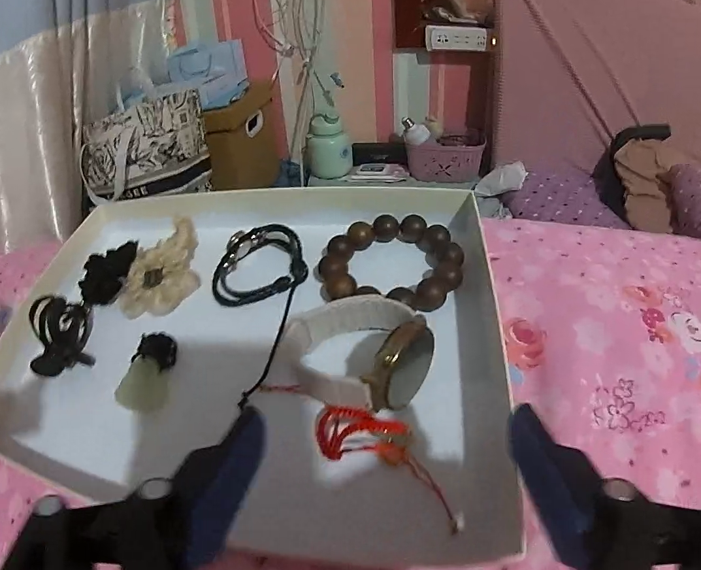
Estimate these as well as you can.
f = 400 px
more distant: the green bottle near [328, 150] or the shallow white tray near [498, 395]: The green bottle.
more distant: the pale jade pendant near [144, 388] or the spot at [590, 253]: The spot at [590, 253].
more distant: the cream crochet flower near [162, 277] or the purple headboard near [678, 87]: The purple headboard.
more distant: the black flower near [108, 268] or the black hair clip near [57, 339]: The black flower.
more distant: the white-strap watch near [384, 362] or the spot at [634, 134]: The spot at [634, 134].
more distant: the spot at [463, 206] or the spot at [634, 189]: The spot at [634, 189].
